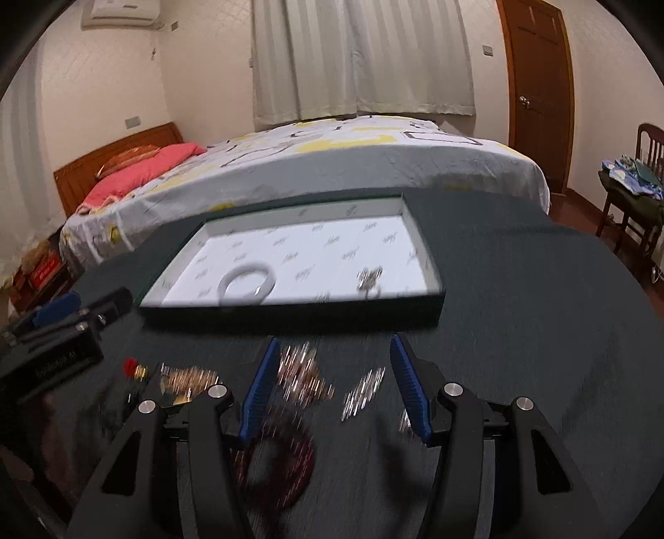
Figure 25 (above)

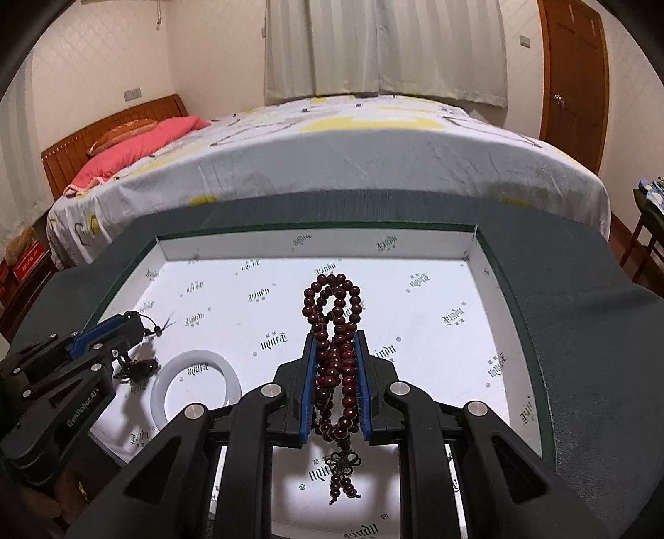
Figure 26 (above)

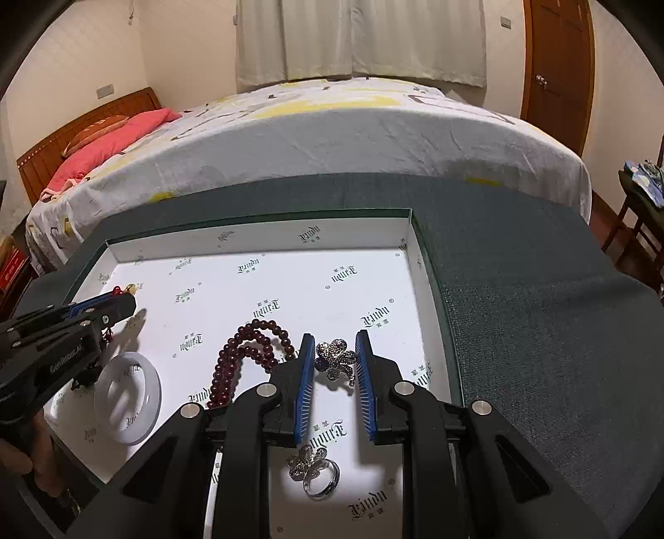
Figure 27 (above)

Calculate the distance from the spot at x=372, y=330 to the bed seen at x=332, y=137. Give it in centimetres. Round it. 29
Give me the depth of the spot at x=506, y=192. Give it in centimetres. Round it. 29
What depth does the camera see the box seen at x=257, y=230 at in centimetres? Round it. 19
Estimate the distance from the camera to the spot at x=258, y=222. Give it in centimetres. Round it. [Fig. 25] 38
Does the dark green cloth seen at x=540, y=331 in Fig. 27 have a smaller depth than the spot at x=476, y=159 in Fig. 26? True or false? true
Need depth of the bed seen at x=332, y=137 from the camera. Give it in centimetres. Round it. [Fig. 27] 32
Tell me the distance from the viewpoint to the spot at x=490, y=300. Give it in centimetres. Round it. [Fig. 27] 16
